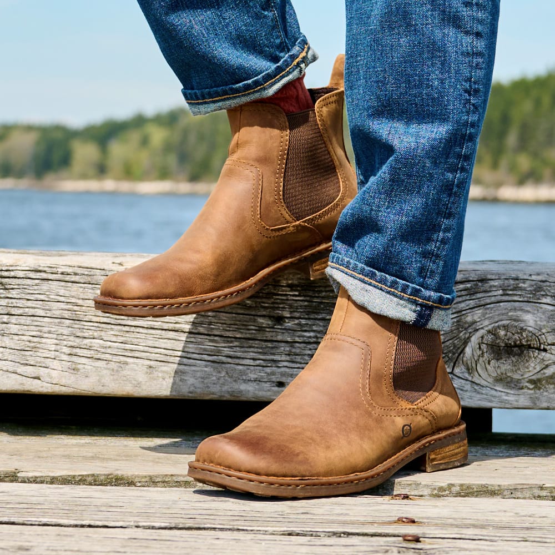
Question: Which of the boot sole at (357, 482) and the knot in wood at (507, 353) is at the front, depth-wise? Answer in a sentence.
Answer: Checking the boot sole at (357, 482) against the knot in wood at (507, 353), the one with less depth is the boot sole.

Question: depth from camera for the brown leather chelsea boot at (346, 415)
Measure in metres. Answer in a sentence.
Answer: From the viewpoint of this photo, the brown leather chelsea boot at (346, 415) is 1.124 metres away.

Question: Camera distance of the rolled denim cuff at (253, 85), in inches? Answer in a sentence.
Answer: The range from the camera to the rolled denim cuff at (253, 85) is 47.6 inches.

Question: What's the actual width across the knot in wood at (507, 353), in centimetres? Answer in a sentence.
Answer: For the knot in wood at (507, 353), the width is 10.5 centimetres.

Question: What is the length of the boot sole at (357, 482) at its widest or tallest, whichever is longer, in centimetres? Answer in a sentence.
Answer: Judging from the image, the boot sole at (357, 482) is about 27.4 centimetres long.

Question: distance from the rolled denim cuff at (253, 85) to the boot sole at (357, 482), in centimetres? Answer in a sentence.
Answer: As the crow flies, the rolled denim cuff at (253, 85) to the boot sole at (357, 482) is 44.4 centimetres.

